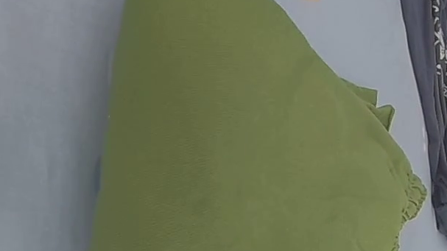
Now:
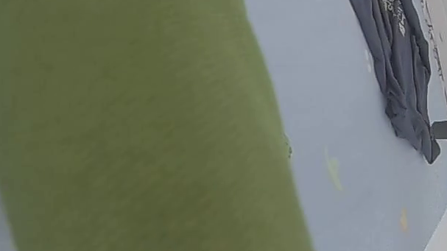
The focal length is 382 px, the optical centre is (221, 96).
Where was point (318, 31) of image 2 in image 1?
[385, 89]
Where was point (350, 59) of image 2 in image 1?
[408, 131]
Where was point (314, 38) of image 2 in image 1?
[381, 95]
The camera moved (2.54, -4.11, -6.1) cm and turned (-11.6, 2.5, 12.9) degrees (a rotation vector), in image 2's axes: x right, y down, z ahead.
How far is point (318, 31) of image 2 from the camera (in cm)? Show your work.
In image 1: (385, 89)
Lens distortion: too large to triangulate
Depth by eye ≈ 42.3 cm
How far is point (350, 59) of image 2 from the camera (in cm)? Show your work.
In image 1: (408, 131)
Lens distortion: too large to triangulate
Depth by eye ≈ 46.9 cm
